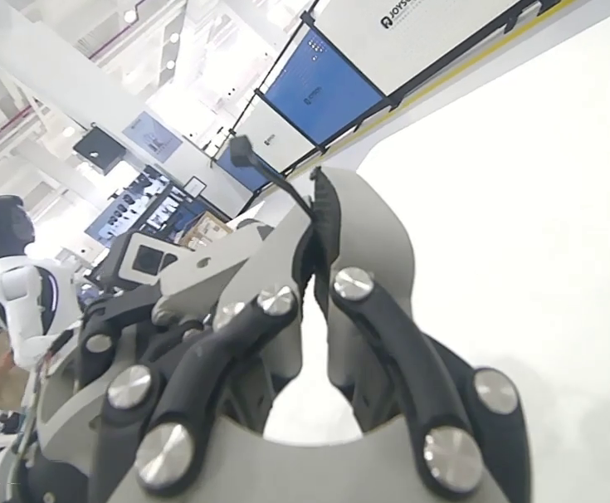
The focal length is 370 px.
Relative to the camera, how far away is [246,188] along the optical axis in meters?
4.567

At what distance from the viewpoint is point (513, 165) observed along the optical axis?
1.025 feet

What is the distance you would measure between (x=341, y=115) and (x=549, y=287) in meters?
3.136

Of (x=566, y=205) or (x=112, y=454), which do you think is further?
(x=566, y=205)

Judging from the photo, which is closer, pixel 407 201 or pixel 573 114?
pixel 573 114

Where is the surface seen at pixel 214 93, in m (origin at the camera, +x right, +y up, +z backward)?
(-1.337, 2.404, -5.384)

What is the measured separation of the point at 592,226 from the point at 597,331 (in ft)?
0.236

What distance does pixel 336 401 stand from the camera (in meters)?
0.339

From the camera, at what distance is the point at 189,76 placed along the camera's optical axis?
529.0 cm

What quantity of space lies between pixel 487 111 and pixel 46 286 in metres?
1.454

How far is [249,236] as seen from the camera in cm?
17.3

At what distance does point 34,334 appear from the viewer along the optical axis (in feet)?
4.121

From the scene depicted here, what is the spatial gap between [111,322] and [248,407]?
0.334 feet

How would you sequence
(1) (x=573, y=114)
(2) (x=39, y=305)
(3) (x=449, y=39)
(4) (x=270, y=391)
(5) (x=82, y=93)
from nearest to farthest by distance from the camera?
(4) (x=270, y=391)
(1) (x=573, y=114)
(2) (x=39, y=305)
(3) (x=449, y=39)
(5) (x=82, y=93)

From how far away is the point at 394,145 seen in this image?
58.6cm

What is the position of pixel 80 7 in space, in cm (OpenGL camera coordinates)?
(-261.8, 288.3, -420.3)

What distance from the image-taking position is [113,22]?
4546 mm
